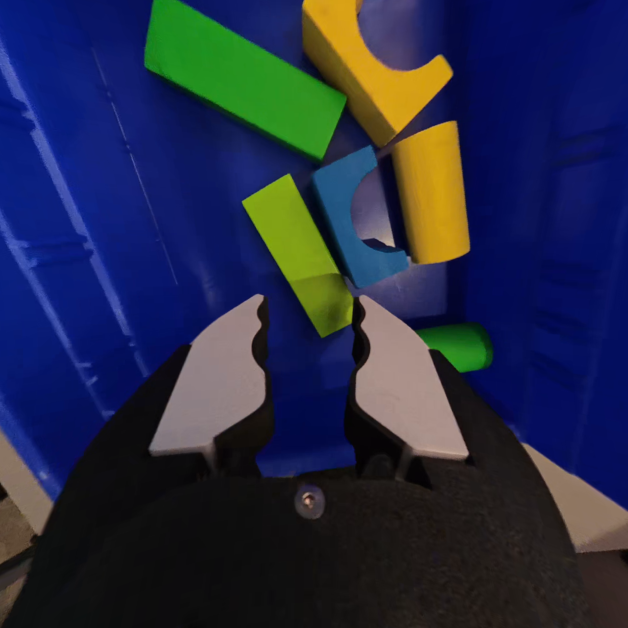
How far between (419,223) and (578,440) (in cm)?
12.3

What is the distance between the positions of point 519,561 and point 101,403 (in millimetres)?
138

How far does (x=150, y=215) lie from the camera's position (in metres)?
0.154

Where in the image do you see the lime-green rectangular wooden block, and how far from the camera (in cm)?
(298, 251), 15.0 cm

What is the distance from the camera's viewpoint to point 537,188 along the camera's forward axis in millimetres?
115

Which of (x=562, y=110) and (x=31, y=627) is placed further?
(x=562, y=110)

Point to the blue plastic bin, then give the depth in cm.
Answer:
[99,237], 11.7 cm

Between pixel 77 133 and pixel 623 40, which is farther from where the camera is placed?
pixel 77 133

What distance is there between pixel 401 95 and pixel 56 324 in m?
0.164

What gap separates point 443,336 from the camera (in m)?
0.162

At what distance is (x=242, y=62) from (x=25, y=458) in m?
0.176

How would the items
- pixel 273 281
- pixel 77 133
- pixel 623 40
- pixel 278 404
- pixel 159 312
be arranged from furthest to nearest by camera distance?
pixel 278 404
pixel 273 281
pixel 159 312
pixel 77 133
pixel 623 40

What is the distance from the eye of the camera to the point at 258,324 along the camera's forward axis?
0.340 ft

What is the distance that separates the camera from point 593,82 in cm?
8.9

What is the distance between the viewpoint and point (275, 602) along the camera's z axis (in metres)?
0.038

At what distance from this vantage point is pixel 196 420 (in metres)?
0.067

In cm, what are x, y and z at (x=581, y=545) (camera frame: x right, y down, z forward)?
(27.2, 23.6, 27.1)

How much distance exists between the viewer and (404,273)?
0.171 m

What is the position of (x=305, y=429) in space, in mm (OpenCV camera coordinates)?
(-6, 75, 174)
